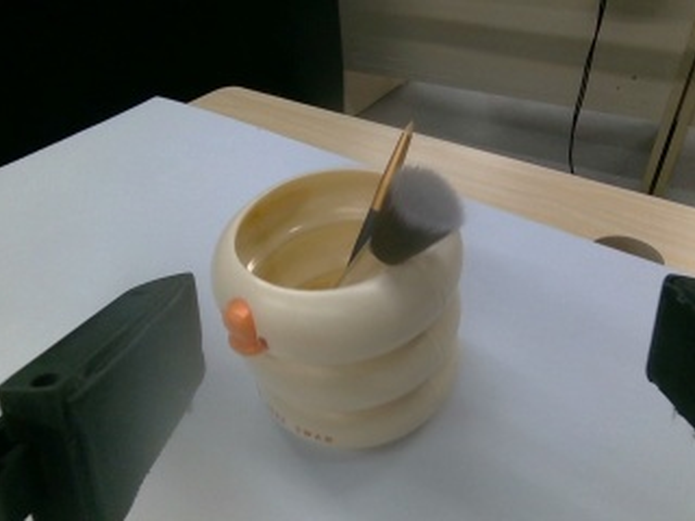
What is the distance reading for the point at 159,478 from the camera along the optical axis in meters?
0.224

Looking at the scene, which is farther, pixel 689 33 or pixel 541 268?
pixel 689 33

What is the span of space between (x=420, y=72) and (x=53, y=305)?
57.35 inches

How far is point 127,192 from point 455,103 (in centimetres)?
170.7

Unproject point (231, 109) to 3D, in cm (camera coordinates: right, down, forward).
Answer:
(-14.1, -18.5, 58.7)

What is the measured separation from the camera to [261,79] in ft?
3.806

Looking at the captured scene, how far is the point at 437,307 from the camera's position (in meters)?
0.174

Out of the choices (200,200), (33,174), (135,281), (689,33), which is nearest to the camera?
(135,281)

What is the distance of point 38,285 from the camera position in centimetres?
34.4

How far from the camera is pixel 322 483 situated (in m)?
0.211

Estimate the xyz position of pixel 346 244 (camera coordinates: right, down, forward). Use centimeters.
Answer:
(0.0, -0.8, 23.8)

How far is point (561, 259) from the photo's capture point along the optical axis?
0.292 m

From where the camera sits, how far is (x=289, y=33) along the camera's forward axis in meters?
1.183

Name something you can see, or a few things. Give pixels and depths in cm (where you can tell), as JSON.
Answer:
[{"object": "thin stick", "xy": [383, 194]}, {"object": "makeup brush", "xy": [415, 218], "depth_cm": 13.8}]

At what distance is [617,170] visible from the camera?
1447 mm

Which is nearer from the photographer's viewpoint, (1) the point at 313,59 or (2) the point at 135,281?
(2) the point at 135,281

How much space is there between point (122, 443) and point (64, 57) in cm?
94.4

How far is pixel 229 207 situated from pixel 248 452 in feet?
0.702
